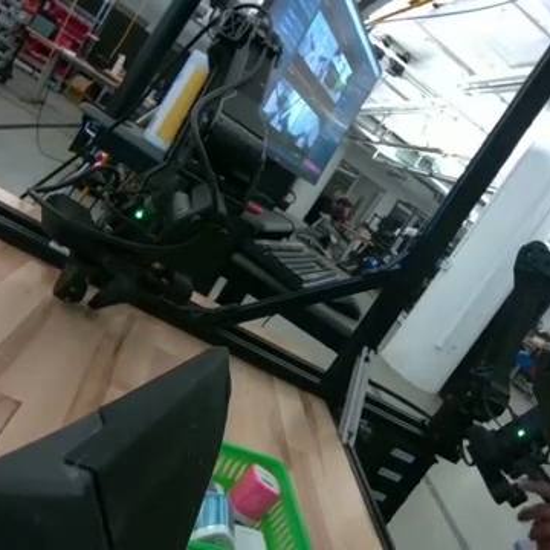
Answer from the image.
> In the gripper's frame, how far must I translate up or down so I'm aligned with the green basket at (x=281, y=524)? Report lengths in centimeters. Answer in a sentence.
In gripper coordinates, the vertical correction needed to align with the green basket at (x=281, y=524) is 24.7 centimeters down.
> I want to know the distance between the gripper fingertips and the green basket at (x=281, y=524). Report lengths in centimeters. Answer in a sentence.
The green basket at (x=281, y=524) lies roughly 31.7 centimeters from the fingertips.
